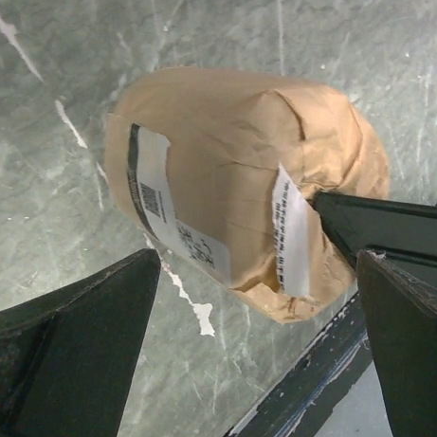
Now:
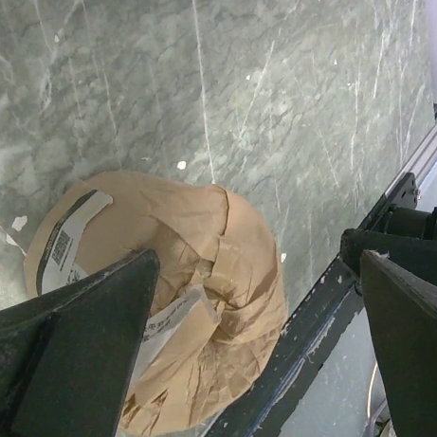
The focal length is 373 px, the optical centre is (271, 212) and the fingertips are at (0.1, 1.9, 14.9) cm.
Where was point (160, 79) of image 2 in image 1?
[246, 65]
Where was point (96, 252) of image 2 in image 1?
[191, 205]
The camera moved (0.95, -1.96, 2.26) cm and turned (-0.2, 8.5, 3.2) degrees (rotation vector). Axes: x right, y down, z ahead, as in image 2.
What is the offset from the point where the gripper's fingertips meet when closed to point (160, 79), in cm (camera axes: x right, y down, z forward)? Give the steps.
Match in image 1: (246, 65)
Lens distortion: small
With the camera's turn undone = (246, 65) rotated by (0.2, -8.5, -3.2) degrees = (181, 63)
Parallax in x = 181 − 160 = 21 px
Pixels from centre = 181 − 271 = -90 px
Depth = (focal length × move right − pixels from centre × move ahead) / parallax = (373 × 0.95 − (-90) × 2.26) / 21 = (354.35 − (-203.4)) / 21 = 557.75 / 21 = 26.6 cm
Right of the camera ≈ -7.9 cm
Down from the camera ≈ -9.6 cm
Offset = (right, down, depth) − fingertips = (-7.9, -9.6, 26.6) − (0.1, 1.9, 14.9) = (-8.0, -11.5, 11.7) cm
If I closed now, would that point be between the fingertips? no
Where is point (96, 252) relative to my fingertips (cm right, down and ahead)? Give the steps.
Match in image 1: (191, 205)
Lens distortion: small
With the camera's turn undone = (191, 205) rotated by (0.2, -8.5, -3.2) degrees = (130, 210)
Parallax in y = 210 − 252 = -42 px
Pixels from centre = 210 − 212 = -2 px
Depth = (focal length × move down − pixels from centre × move ahead) / parallax = (373 × (-1.96) − (-2) × 2.26) / (-42) = (-731.08 − (-4.52)) / (-42) = -726.56 / (-42) = 17.3 cm
Right of the camera = (x − centre x) × depth / focal length = (96 − 271) × 17.3 / 373 = -8.1 cm
Down from the camera = (y − centre y) × depth / focal length = (252 − 212) × 17.3 / 373 = 1.9 cm
Offset = (right, down, depth) − fingertips = (-8.1, 1.9, 17.3) − (0.1, 1.9, 14.9) = (-8.2, 0.0, 2.4) cm
If I closed now, would that point be between the fingertips? no
